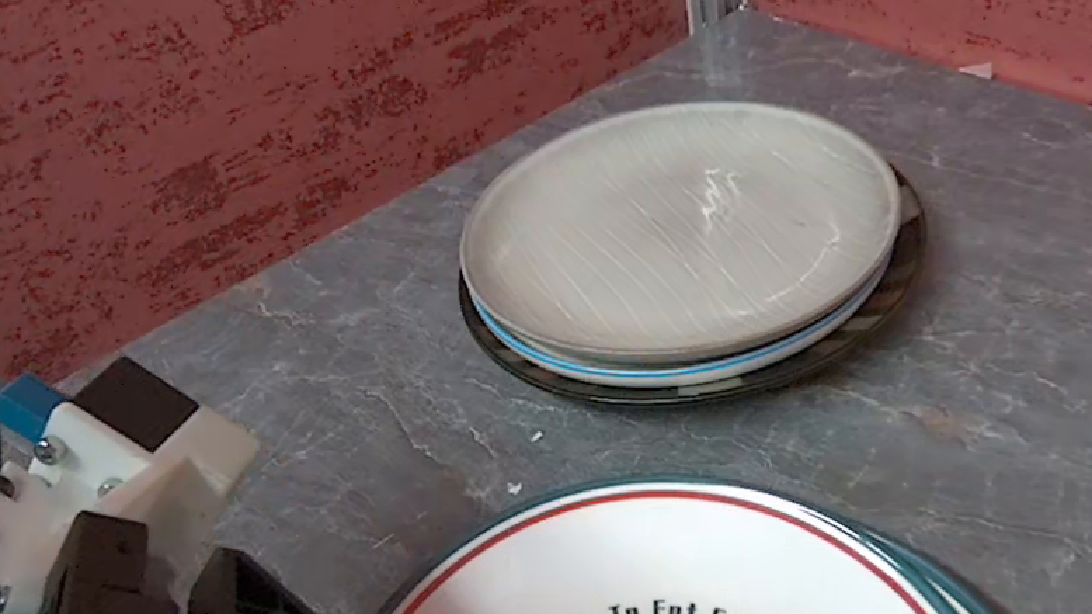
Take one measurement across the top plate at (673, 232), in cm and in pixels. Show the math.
Real size ≈ 20.2 cm
Edges: (462, 261), (899, 206)
Size in pixels = √((899 − 462)² + (261 − 206)²) = 440 px
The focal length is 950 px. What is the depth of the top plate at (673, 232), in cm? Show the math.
Distance from the camera = focal length × real size ÷ size in pixels = 950 × 20.2 ÷ 440 = 43.6 cm
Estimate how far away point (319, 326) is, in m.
0.504
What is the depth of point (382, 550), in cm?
38.4
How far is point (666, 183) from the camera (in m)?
0.494
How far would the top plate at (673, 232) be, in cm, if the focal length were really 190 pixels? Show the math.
Distance from the camera = focal length × real size ÷ size in pixels = 190 × 20.2 ÷ 440 = 8.7 cm
